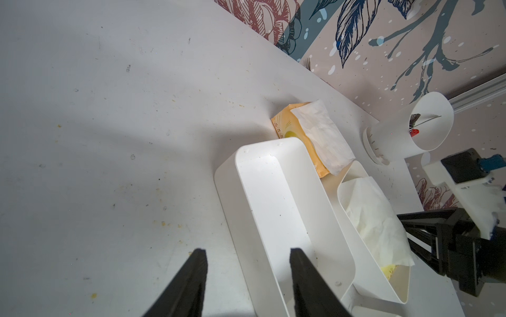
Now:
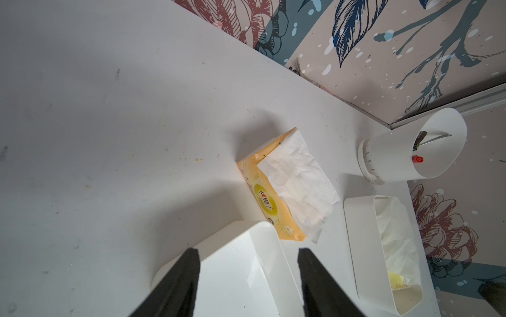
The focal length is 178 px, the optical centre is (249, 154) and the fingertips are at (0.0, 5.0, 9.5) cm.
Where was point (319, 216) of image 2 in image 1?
[338, 163]
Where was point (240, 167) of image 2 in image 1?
[273, 120]
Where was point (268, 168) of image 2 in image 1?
[298, 114]
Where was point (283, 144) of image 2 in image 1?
[309, 104]
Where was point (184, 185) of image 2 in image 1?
[233, 119]
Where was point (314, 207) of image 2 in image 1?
[333, 155]
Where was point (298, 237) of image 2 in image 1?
[320, 173]
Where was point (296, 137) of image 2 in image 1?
[319, 103]
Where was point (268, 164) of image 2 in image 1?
[298, 113]
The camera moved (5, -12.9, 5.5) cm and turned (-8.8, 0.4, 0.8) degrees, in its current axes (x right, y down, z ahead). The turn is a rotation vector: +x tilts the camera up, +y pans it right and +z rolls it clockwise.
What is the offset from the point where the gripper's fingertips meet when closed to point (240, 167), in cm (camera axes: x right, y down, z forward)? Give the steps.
Same point in image 1: (273, 120)
Lens distortion: small
Without the rotation = (273, 120) rotated by (8.8, -0.4, -0.8) degrees = (272, 90)
Disparity in y = 90 - 167 = -77 px
Pixels from centre = 90 - 154 = -64 px
Depth = (focal length * move down - pixels from centre * move ahead) / disparity = (178 * (-12.9) - (-64) * 5.5) / (-77) = (-2296.2 - (-352)) / (-77) = -1944.2 / (-77) = 25.2 cm
Right of the camera ≈ -1.3 cm
Down from the camera ≈ 1.6 cm
Offset = (right, down, depth) - fingertips = (-1.3, 1.6, 25.2) - (0.0, 5.0, 9.5) = (-1.3, -3.4, 15.7) cm
Would closing now pinch that exact spot? no
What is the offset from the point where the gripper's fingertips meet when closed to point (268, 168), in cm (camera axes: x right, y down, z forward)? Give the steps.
Same point in image 1: (298, 114)
Lens distortion: small
Without the rotation = (298, 114) rotated by (8.8, -0.4, -0.8) degrees = (298, 83)
Disparity in y = 83 - 168 = -85 px
Pixels from centre = 83 - 154 = -71 px
Depth = (focal length * move down - pixels from centre * move ahead) / disparity = (178 * (-12.9) - (-71) * 5.5) / (-85) = (-2296.2 - (-390.5)) / (-85) = -1905.7 / (-85) = 22.4 cm
Right of the camera ≈ 2.3 cm
Down from the camera ≈ 1.6 cm
Offset = (right, down, depth) - fingertips = (2.3, 1.6, 22.4) - (0.0, 5.0, 9.5) = (2.3, -3.4, 12.9) cm
Would closing now pinch that exact spot? no
